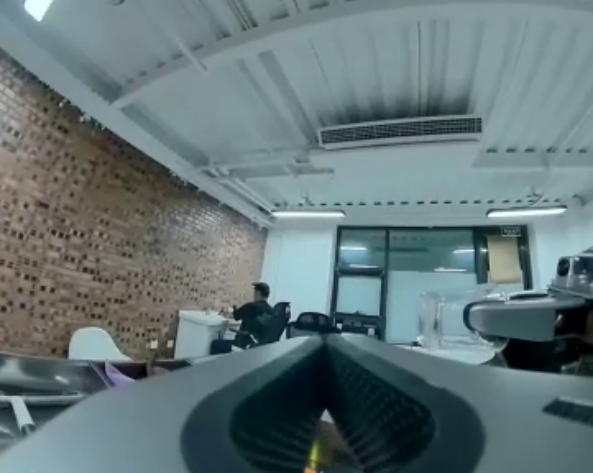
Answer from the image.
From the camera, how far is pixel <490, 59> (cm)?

187.1 cm

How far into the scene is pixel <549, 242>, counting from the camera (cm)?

452.9 cm

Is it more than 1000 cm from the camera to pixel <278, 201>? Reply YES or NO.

NO

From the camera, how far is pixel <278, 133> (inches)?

160.7 in

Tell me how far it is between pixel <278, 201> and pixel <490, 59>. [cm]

579.7 cm

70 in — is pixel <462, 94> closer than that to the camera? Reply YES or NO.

NO

